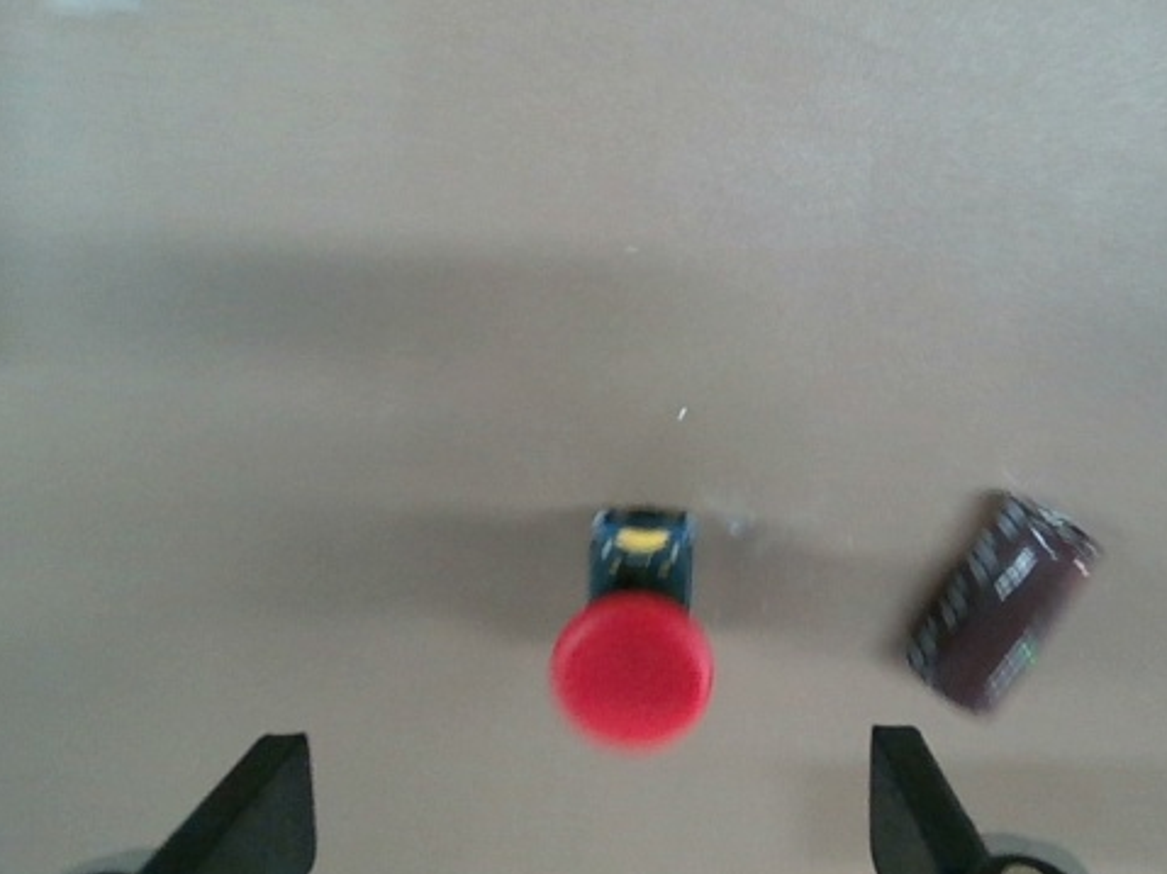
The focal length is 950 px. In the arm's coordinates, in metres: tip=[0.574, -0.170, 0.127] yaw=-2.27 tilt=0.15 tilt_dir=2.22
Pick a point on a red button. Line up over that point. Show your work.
Red button: at (634, 658)
Where the gripper would land: (627, 549)
Gap right in the image ≈ 0.003 m
Gap up in the image ≈ -0.016 m
Image right, in the arm's axes = (cos(yaw), sin(yaw)) = (cos(-2.27), sin(-2.27)) = (-0.644, -0.765)
Image up, in the arm's axes = (-sin(yaw), cos(yaw)) = (0.765, -0.644)
Move = gap right × image right + gap up × image up = 0.003 × (-0.644, -0.765) + (-0.016) × (0.765, -0.644) = (-0.014, 0.008) m
New position = tip + move = (0.574, -0.170) + (-0.014, 0.008) = (0.560, -0.162) m
Distance to move = √((-0.014)² + 0.008²) = 0.016 m
Already lined up (within 0.02 m)? 0.016 < 0.02, so yes
